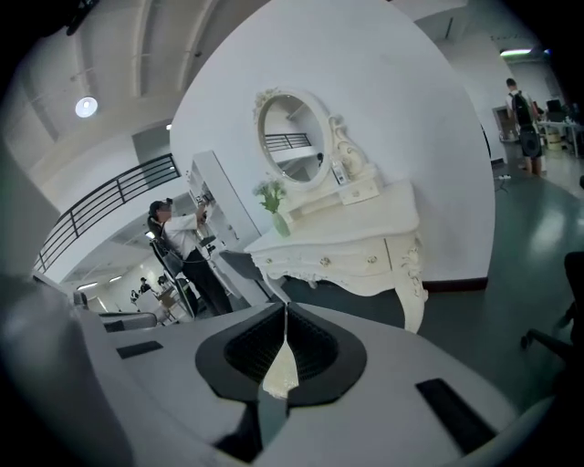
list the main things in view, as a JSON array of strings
["white vanity table", "oval mirror", "flowers in a vase", "person at a white shelf unit", "person standing in the background", "black railing", "ceiling light", "black office chair", "gripper"]
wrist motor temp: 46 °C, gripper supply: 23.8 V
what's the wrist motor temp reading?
46 °C
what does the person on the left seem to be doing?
They seem to be reaching into a tall white shelf unit, perhaps handling items on it.
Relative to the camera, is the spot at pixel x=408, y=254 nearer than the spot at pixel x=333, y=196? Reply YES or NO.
YES
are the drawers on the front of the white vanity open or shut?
The drawers on the front of the vanity are shut.
